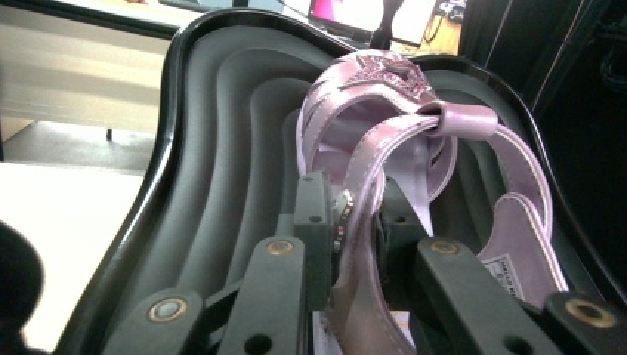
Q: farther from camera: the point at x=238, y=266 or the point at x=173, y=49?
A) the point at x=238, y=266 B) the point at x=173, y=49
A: B
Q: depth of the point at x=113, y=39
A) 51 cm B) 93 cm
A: B
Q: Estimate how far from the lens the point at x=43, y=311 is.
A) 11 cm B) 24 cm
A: B
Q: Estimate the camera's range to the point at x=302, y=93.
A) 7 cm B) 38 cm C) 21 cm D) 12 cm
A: C
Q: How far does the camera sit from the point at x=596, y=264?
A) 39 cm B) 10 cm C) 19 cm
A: C
